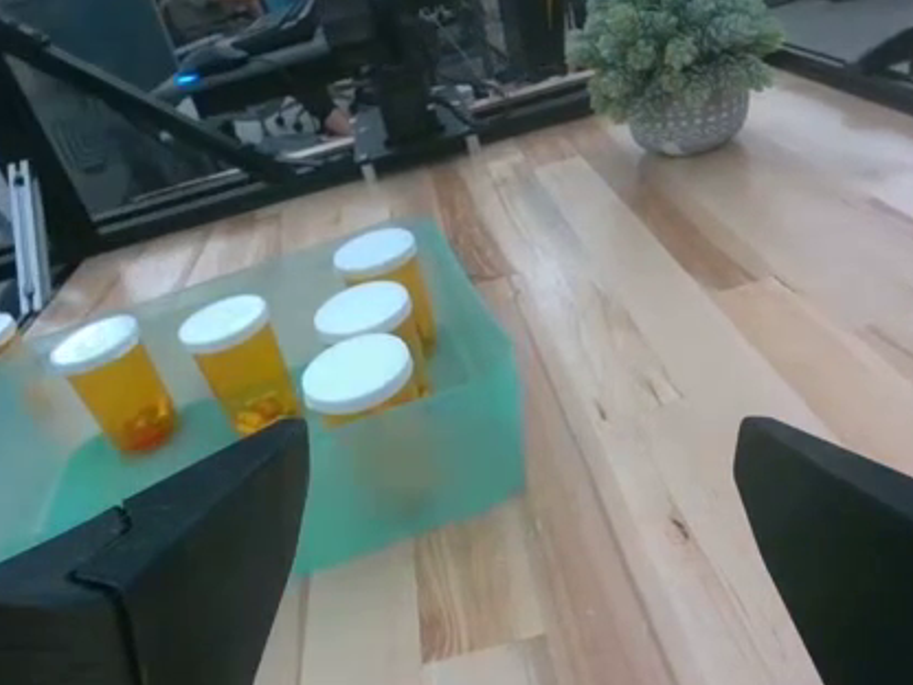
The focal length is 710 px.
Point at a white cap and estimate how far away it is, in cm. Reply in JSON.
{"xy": [358, 372], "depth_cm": 27.4}
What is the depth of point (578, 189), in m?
0.559
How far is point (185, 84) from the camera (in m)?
1.143
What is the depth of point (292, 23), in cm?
122.2
